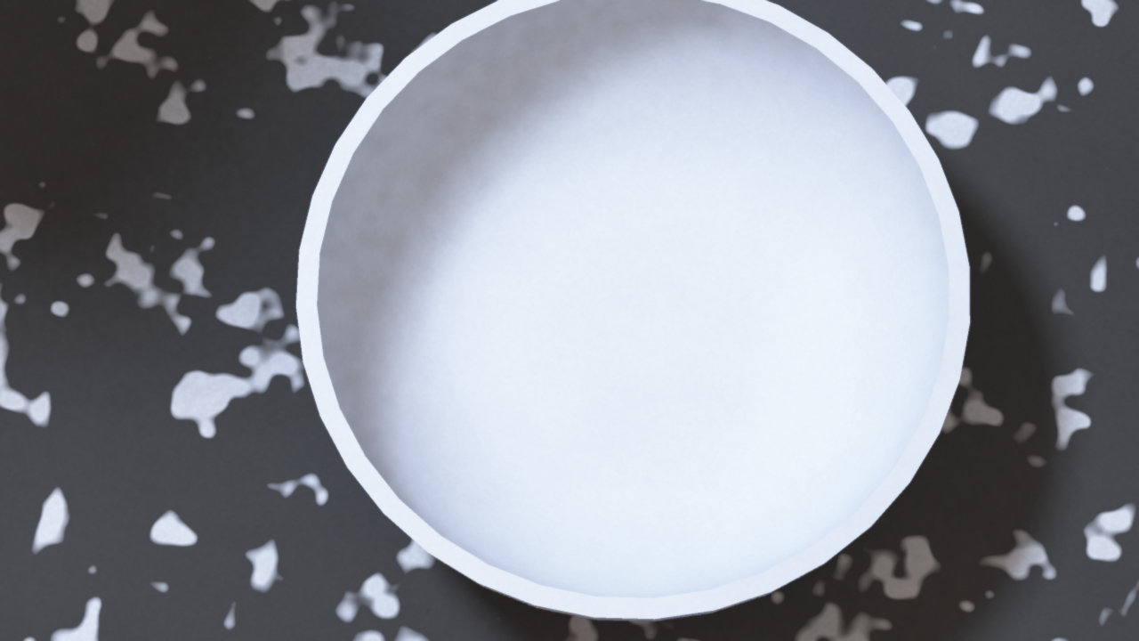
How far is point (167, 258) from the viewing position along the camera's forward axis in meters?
0.480

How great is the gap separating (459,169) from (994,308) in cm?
8.6

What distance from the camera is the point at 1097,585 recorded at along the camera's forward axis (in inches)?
18.23

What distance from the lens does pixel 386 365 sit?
462mm

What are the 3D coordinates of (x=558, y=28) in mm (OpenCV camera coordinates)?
(-2, -44, 464)

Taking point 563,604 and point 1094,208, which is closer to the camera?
point 563,604

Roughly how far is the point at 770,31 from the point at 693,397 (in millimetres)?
57

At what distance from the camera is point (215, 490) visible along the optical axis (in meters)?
0.469

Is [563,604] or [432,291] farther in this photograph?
[432,291]

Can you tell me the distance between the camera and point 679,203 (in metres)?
0.477

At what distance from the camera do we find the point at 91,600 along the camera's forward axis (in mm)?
464

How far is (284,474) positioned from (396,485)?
0.031m

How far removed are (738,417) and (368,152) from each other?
7.0 centimetres

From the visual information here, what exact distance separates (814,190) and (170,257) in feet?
0.334

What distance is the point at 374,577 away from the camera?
1.525ft

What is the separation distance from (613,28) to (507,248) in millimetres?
38

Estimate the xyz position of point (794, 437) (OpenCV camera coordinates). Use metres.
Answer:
(0.034, 0.018, 0.464)

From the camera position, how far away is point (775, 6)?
17.97 inches

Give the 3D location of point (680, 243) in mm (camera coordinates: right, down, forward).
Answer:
(17, -12, 475)

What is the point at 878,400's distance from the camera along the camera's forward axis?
0.458m
